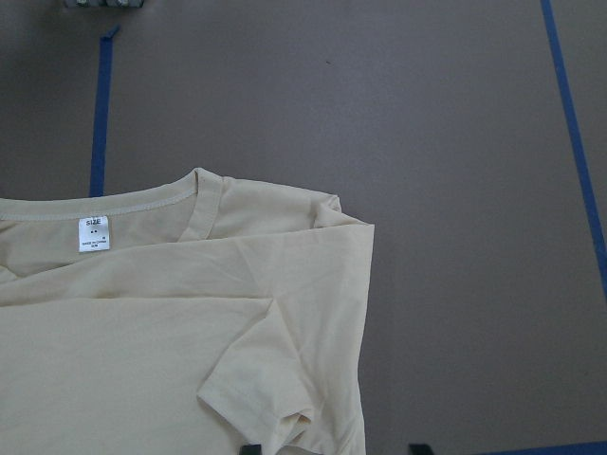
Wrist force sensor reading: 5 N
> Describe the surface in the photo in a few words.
A flat, dark grey surface.
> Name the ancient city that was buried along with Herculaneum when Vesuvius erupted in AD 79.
The city was Pompeii.
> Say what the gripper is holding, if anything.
The gripper doesn't appear to be holding anything.
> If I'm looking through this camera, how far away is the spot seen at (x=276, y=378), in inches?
About 12.2 in.
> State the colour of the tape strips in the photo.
The tape strips are blue.
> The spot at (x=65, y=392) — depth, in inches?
About 11.6 in.
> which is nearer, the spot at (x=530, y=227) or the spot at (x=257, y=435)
The spot at (x=257, y=435).
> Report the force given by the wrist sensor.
The wrist sensor reads 5 N.
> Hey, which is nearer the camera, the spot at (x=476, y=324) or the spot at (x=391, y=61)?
The spot at (x=476, y=324).
